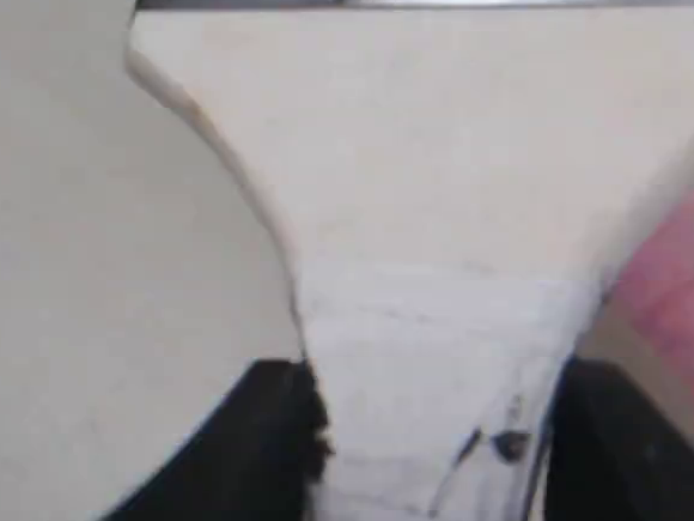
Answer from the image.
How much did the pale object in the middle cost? The photo doesn't show what it cost, so I can't tell.
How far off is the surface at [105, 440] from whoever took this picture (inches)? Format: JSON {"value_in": 13.1}
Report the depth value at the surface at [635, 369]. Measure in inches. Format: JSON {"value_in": 12.8}
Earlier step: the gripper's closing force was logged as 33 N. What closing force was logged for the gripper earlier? The logged closing force was 33 N.
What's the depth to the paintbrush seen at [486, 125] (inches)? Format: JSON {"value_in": 4.7}
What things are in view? A pale handle-like object, dark gripper fingers, something pink, a plain light surface
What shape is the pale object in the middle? Flared, wide at the top and narrower below
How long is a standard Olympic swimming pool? A standard Olympic swimming pool is 50 metres long.
